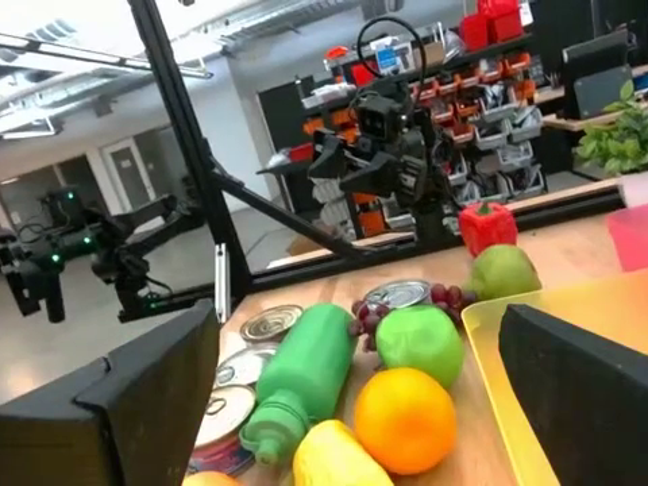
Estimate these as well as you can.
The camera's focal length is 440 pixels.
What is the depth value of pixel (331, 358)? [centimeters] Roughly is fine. 41 centimeters
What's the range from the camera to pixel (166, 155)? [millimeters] 5136 millimeters
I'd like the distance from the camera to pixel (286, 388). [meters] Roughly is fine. 0.37 meters
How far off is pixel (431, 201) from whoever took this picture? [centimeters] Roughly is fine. 73 centimeters
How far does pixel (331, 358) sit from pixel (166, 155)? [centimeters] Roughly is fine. 521 centimeters
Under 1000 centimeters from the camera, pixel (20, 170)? Yep
